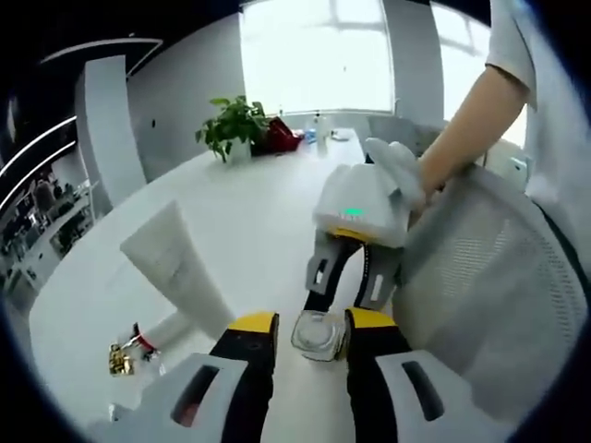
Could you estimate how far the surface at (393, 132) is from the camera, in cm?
129.4

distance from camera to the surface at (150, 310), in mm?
240

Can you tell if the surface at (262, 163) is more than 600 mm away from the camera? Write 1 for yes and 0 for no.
1

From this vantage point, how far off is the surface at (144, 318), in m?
0.223

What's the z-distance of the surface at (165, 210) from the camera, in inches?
4.7

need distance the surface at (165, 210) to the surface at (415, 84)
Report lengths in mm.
2514

